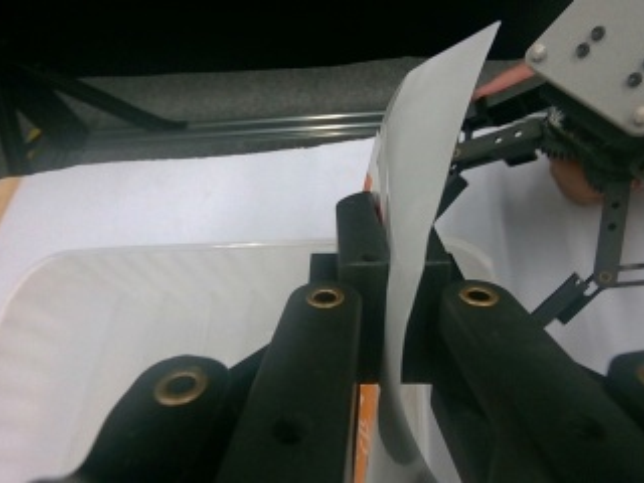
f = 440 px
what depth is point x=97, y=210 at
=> The camera is 37cm from point x=97, y=210.
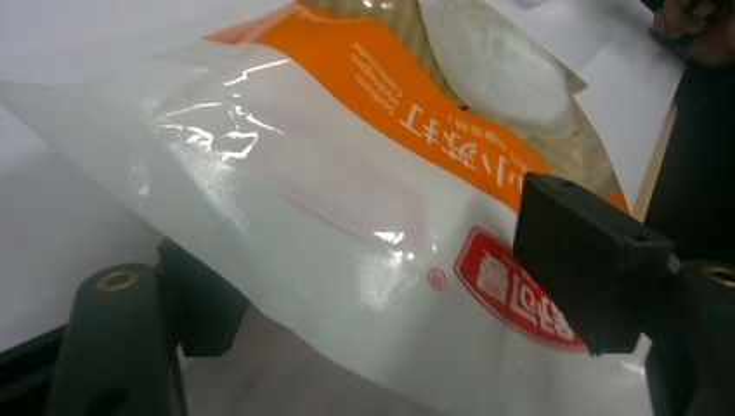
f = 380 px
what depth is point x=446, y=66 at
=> The camera is 19cm from point x=446, y=66.
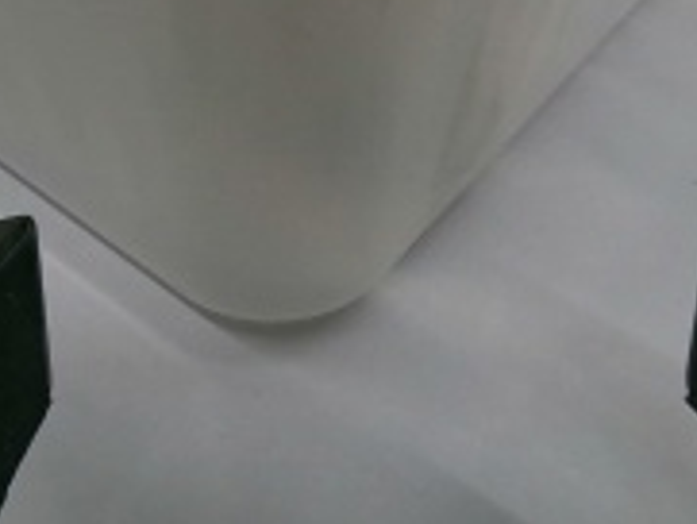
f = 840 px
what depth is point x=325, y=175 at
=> The camera is 11cm from point x=325, y=175.
